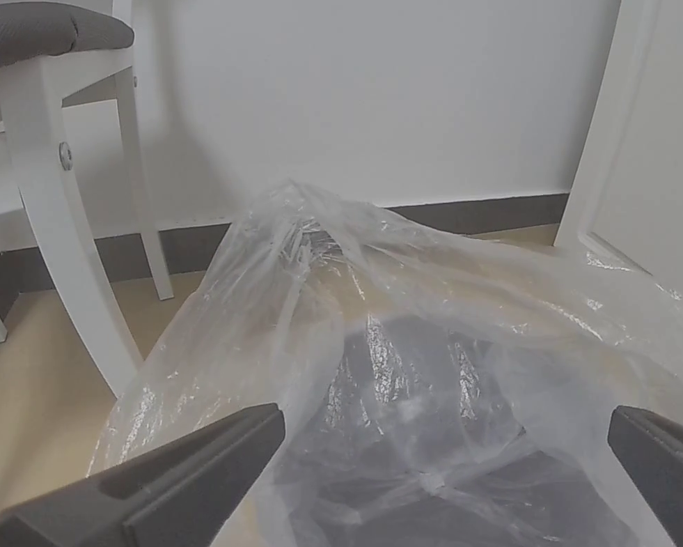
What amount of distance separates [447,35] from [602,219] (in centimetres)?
42.3

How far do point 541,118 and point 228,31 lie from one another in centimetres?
64.2

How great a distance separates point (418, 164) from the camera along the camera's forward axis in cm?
67.8

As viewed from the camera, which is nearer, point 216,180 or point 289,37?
point 289,37

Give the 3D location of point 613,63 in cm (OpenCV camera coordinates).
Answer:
(39.8, -32.1, 38.5)

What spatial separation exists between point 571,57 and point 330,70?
52.2 centimetres

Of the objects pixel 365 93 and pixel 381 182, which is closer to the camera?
pixel 365 93

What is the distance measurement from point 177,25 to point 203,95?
0.374 feet

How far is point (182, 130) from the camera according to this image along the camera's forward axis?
55.7 centimetres

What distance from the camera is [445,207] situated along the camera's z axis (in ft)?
2.462

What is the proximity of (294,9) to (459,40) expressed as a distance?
0.293 meters

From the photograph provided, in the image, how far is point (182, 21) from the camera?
0.457 metres

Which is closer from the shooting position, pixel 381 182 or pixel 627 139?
pixel 627 139

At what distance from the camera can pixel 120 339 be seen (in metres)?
0.226

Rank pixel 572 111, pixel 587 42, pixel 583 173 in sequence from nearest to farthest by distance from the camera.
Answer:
pixel 583 173
pixel 587 42
pixel 572 111

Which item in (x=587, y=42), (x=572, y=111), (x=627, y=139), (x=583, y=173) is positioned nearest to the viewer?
(x=627, y=139)

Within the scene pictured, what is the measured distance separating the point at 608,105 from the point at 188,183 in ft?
2.316

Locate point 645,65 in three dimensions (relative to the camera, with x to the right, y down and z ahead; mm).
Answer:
(412, -295, 334)

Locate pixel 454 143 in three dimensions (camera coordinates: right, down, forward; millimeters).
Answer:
(217, -261, 664)

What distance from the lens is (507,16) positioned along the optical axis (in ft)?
1.697

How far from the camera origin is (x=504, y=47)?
0.556 metres

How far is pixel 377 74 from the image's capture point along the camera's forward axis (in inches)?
22.05

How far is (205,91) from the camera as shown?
52.8 cm
